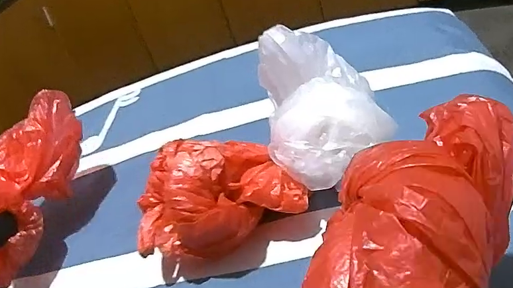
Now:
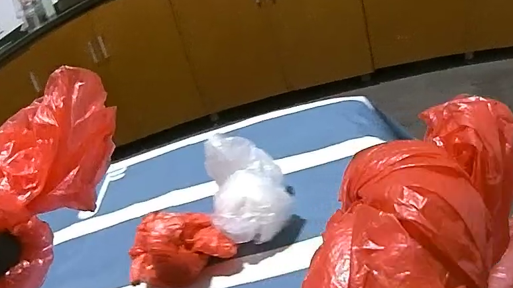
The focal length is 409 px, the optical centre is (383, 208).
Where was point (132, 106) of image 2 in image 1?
[151, 34]
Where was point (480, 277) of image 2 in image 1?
on the gripper
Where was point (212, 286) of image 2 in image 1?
[269, 257]
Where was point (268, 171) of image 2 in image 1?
[354, 83]
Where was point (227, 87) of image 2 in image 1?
[256, 15]
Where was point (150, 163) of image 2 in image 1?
[172, 83]
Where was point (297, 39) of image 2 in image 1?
out of view
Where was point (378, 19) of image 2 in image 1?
out of view
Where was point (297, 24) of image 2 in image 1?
out of view
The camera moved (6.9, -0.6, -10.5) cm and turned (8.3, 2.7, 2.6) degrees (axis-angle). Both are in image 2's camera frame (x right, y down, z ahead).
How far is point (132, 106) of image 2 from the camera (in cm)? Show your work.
Match in image 1: (151, 34)
Lens distortion: too large to triangulate
Estimated depth ≈ 154.9 cm
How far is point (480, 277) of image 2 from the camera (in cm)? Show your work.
Match in image 1: it moves with the camera, so can't triangulate
Estimated depth ≈ 8.8 cm
